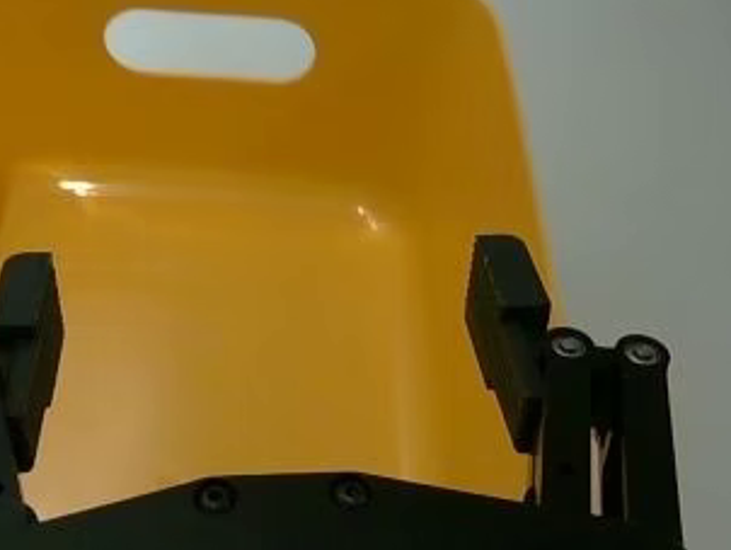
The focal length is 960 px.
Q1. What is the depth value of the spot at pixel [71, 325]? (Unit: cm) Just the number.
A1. 35.7

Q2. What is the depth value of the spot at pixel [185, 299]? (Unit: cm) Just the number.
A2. 37.2

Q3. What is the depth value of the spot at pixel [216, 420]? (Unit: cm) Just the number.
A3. 34.7

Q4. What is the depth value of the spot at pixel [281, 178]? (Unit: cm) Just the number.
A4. 40.5

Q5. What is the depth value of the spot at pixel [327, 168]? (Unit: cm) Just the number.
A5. 40.3

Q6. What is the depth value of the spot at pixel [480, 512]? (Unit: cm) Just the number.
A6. 12.4

